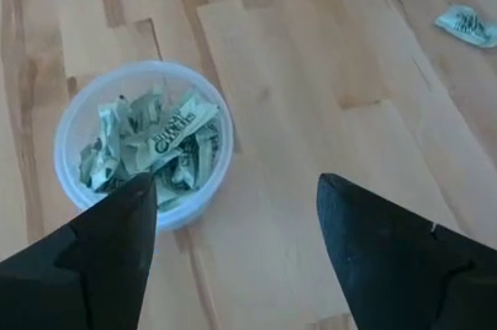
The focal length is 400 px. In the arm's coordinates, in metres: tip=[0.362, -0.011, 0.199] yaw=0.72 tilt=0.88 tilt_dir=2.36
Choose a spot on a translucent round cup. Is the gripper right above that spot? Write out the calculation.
Translucent round cup: pixel (131, 80)
Spot straight below the gripper: (243, 288)
Offset right in the image ≈ -0.065 m
Offset up in the image ≈ 0.114 m
Image right, in the arm's axes = (cos(yaw), sin(yaw)) = (cos(0.72), sin(0.72)) = (0.752, 0.659)
Image up, in the arm's axes = (-sin(yaw), cos(yaw)) = (-0.659, 0.752)
Move = offset right × image right + offset up × image up = -0.065 × (0.752, 0.659) + 0.114 × (-0.659, 0.752) = (-0.124, 0.043) m
New position = tip + move = (0.362, -0.011) + (-0.124, 0.043) = (0.238, 0.032) m
Length of the move = √((-0.124)² + 0.043²) = 0.131 m
Lined up (within 0.02 m)? 0.131 ≥ 0.02, so no
